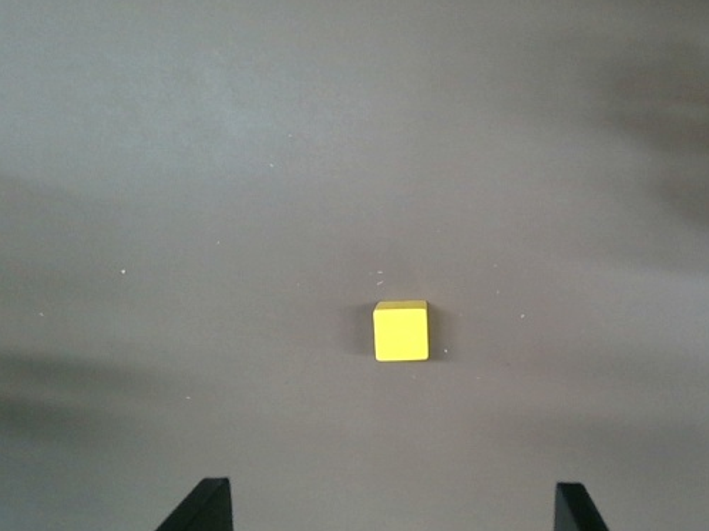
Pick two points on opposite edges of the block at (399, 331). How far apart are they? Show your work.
Physical span: about 5.2 cm
Edges: (374, 332), (429, 330)
Span in pixels = sqrt((429 - 374)^2 + (332 - 330)^2) = 55 px
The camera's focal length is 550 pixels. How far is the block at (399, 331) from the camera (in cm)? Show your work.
Distance from the camera = focal length * physical span / span in pixels = 550 * 5.2 / 55 = 52.0 cm
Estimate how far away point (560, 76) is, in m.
0.52
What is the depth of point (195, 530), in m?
0.13
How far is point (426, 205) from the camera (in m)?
0.55
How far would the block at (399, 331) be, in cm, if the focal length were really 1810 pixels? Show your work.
Distance from the camera = focal length * physical span / span in pixels = 1810 * 5.2 / 55 = 171.1 cm
